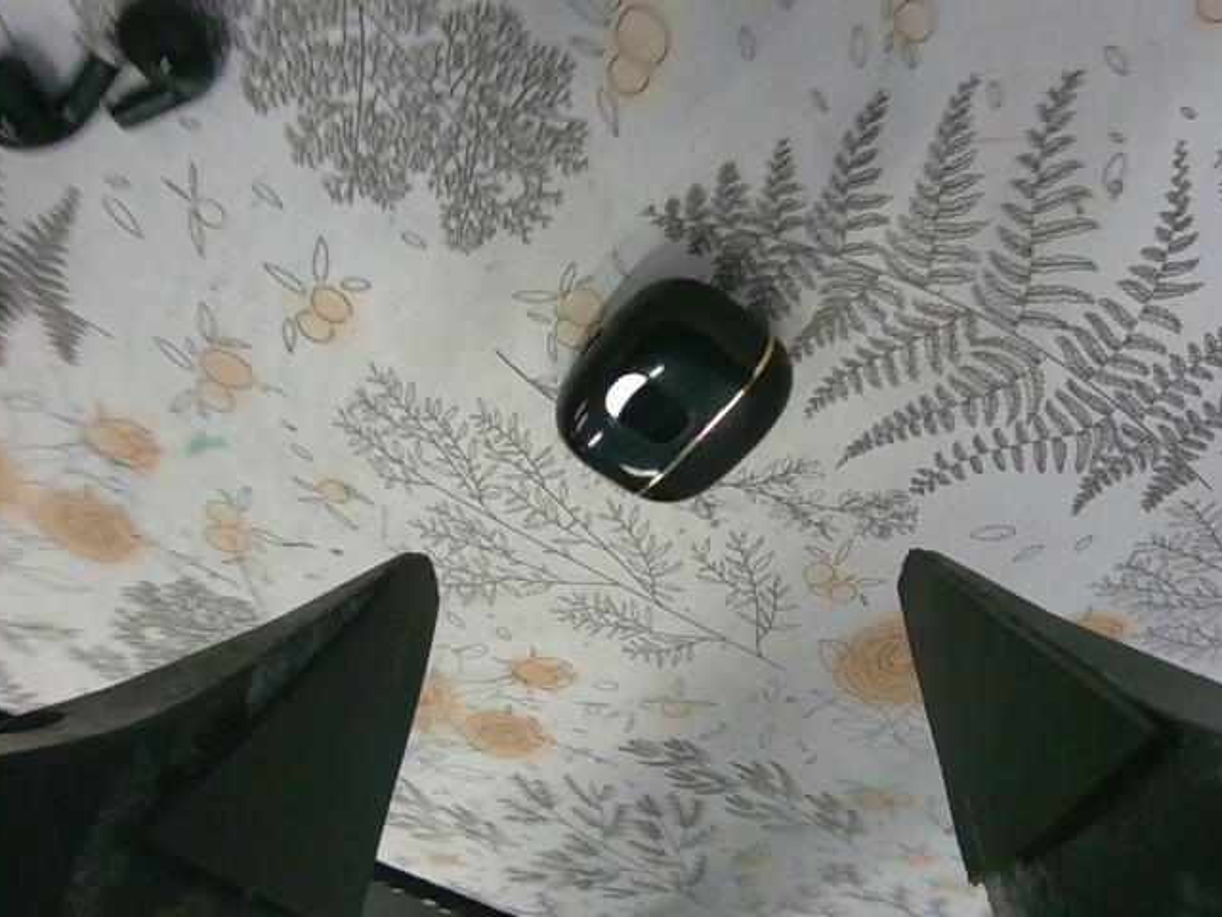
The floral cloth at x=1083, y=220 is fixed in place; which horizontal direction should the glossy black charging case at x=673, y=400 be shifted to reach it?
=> right
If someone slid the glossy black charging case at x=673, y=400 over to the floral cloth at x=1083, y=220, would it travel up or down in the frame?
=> up
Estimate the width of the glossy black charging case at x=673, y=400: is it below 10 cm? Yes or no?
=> Yes.
